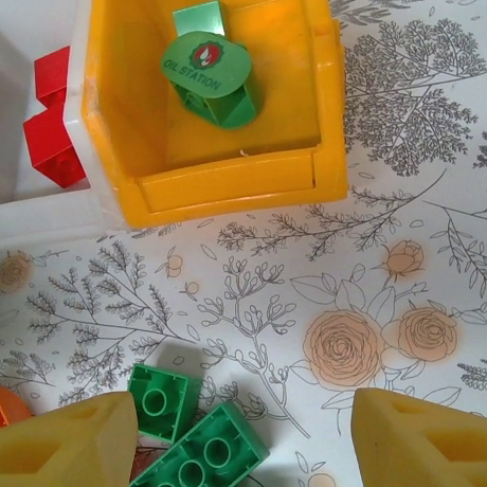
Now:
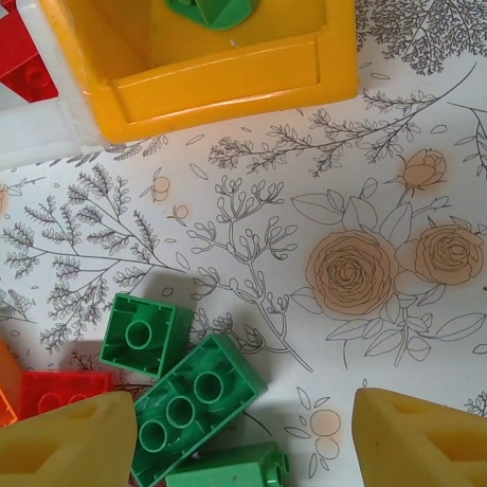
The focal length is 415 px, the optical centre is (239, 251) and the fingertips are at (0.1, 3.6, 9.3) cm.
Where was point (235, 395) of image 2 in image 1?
[240, 459]
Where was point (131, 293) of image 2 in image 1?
[146, 361]
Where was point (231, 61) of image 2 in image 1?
[240, 167]
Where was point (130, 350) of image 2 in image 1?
[146, 417]
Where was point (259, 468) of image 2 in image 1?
out of view
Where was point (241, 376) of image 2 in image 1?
[247, 442]
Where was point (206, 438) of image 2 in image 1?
out of view
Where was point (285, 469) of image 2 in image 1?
out of view
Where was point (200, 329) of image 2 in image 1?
[208, 396]
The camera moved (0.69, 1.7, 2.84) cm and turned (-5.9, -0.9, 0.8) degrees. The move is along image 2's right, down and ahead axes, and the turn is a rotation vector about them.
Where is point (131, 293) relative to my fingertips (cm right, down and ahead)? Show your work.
Match in image 1: (146, 361)
Lens distortion: small
Without the rotation = (146, 361) rotated by (5.9, 0.9, -0.8) degrees = (156, 317)
Parallax in x = 156 − 131 = 25 px
Pixels from centre = 156 − 239 = -83 px
Depth = (focal length × move right − pixels from centre × move ahead) ÷ parallax = (415 × 0.69 − (-83) × 2.84) ÷ 25 = (286.35 − (-235.72)) ÷ 25 = 522.07 ÷ 25 = 20.9 cm
Right of the camera = (x − centre x) × depth ÷ focal length = (131 − 239) × 20.9 ÷ 415 = -5.4 cm
Down from the camera = (y − centre y) × depth ÷ focal length = (293 − 251) × 20.9 ÷ 415 = 2.1 cm
Offset = (right, down, depth) − fingertips = (-5.4, 2.1, 20.9) − (0.1, 3.6, 9.3) = (-5.5, -1.5, 11.6) cm
Would closing now pinch that exact spot? no
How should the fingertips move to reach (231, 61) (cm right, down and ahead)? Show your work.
Match in image 1: (240, 167)
Lens distortion: small
Without the rotation = (240, 167) rotated by (5.9, 0.9, -0.8) degrees = (245, 121)
Parallax in y = 121 − 61 = 60 px
Pixels from centre = 121 − 251 = -130 px
Depth = (focal length × move down − pixels from centre × move ahead) ÷ parallax = (415 × 1.7 − (-130) × 2.84) ÷ 60 = (705.5 − (-369.2)) ÷ 60 = 1074.7 ÷ 60 = 17.9 cm
Right of the camera = (x − centre x) × depth ÷ focal length = (231 − 239) × 17.9 ÷ 415 = -0.3 cm
Down from the camera = (y − centre y) × depth ÷ focal length = (61 − 251) × 17.9 ÷ 415 = -8.2 cm
Offset = (right, down, depth) − fingertips = (-0.3, -8.2, 17.9) − (0.1, 3.6, 9.3) = (-0.4, -11.8, 8.6) cm
Would closing now pinch that exact spot? no
